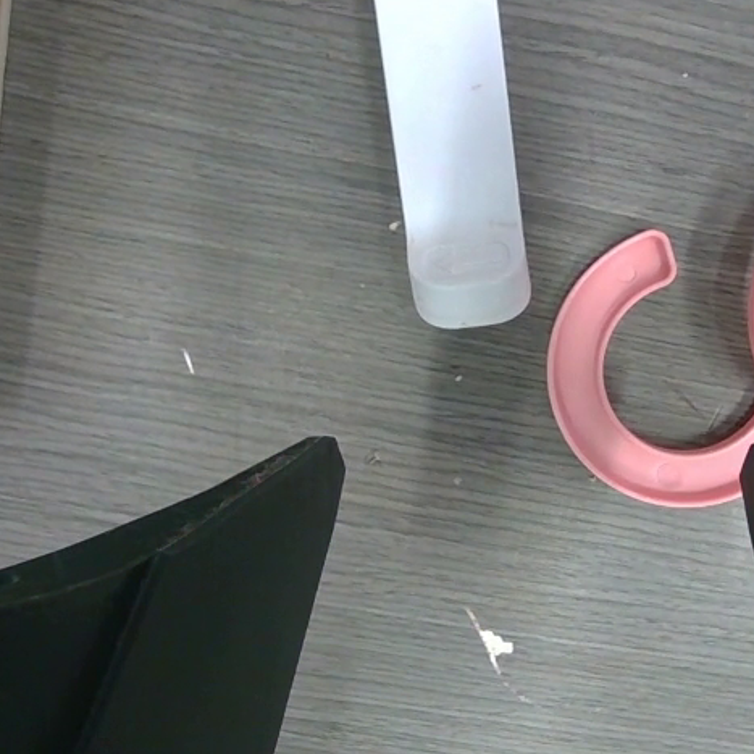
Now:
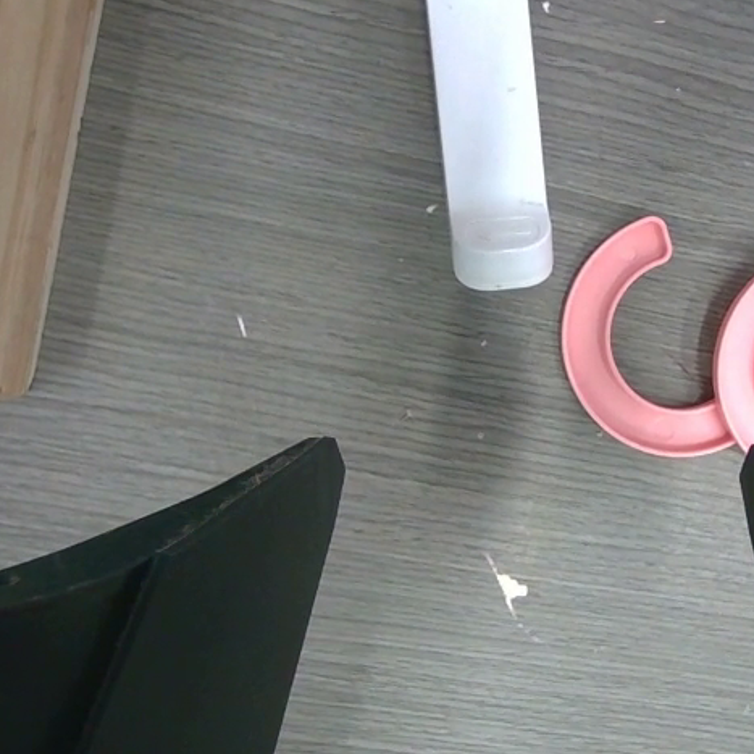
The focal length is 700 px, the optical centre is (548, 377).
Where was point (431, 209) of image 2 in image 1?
[394, 226]
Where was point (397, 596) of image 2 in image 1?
[371, 652]
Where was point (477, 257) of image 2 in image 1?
[437, 292]
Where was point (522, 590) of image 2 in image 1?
[507, 646]
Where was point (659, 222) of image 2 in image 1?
[661, 236]
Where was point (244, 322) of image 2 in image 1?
[191, 357]
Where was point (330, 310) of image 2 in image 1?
[284, 343]
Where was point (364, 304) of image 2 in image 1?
[322, 336]
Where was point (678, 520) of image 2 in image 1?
[684, 574]
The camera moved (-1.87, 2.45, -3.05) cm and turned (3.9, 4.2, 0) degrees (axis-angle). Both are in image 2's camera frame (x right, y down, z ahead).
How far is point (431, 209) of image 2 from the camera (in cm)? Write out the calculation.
In image 1: (394, 226)
Lens distortion: small
With the camera's turn undone = (394, 226) rotated by (-3.9, -4.2, 0) degrees = (341, 273)
Parallax in x = 341 - 431 = -90 px
Pixels from centre = 341 - 548 = -207 px
Depth = (focal length * move right - pixels from centre * move ahead) / parallax = (700 * (-1.87) - (-207) * (-3.05)) / (-90) = (-1309 - 631.35) / (-90) = -1940.35 / (-90) = 21.6 cm
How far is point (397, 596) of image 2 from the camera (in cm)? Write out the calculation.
In image 1: (371, 652)
Lens distortion: small
With the camera's turn undone = (371, 652) rotated by (-3.9, -4.2, 0) degrees = (309, 715)
Parallax in y = 715 - 596 = 119 px
Pixels from centre = 715 - 377 = 338 px
Depth = (focal length * move down - pixels from centre * move ahead) / parallax = (700 * 2.45 - 338 * (-3.05)) / 119 = (1715 - (-1030.9)) / 119 = 2745.9 / 119 = 23.1 cm
